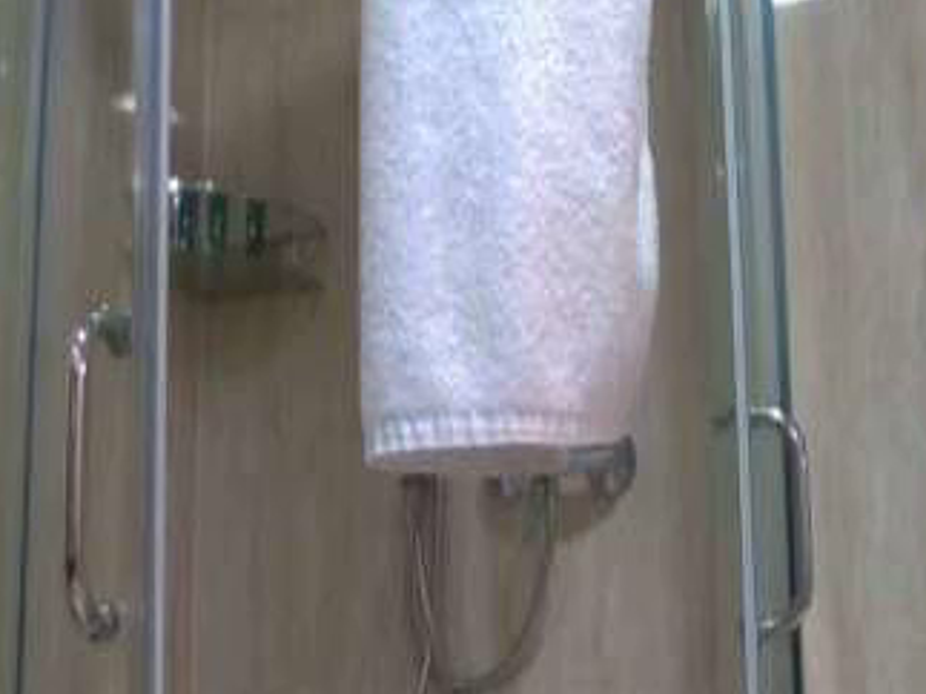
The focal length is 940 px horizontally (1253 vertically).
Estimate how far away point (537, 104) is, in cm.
48.2
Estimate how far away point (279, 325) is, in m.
1.433
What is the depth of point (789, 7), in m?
1.206
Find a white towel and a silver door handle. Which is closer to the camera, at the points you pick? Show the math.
White towel: at (511, 256), depth ~ 47.3 cm
Silver door handle: at (96, 615), depth ~ 54.1 cm
Depths: 47.3 < 54.1
Answer: white towel
